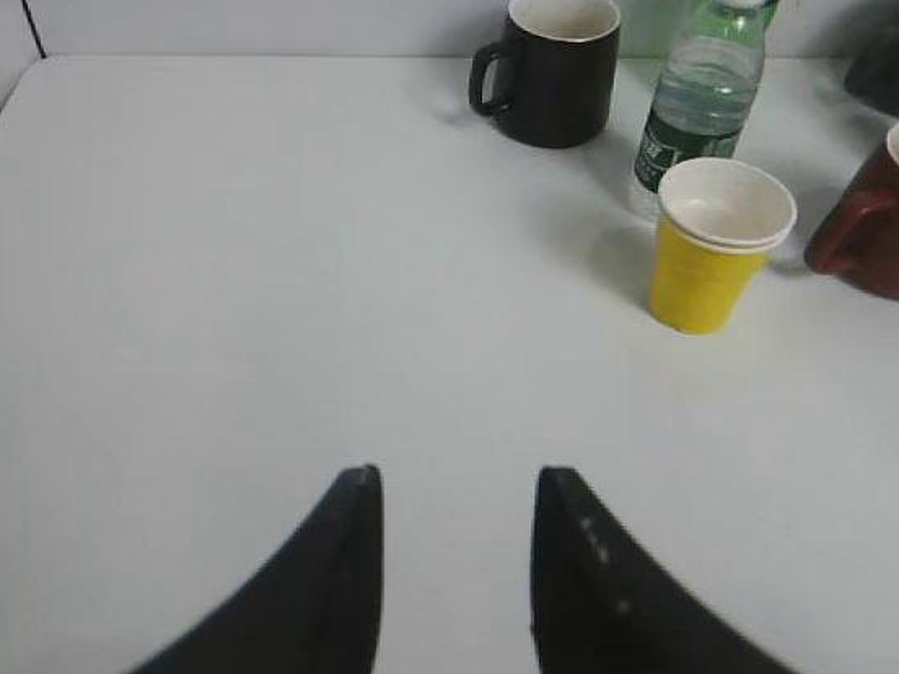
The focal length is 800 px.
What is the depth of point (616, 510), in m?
0.386
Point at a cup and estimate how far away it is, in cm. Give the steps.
Location: (556, 57)
Endpoints: (477, 55), (613, 76)
Size in pixels = √((613 − 477)² + (76 − 55)²) = 138 px
Actual size ≈ 10.2 cm
Depth = focal length × actual size ÷ size in pixels = 800 × 10.2 ÷ 138 = 59.1 cm
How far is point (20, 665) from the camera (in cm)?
32.7
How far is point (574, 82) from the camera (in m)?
0.562
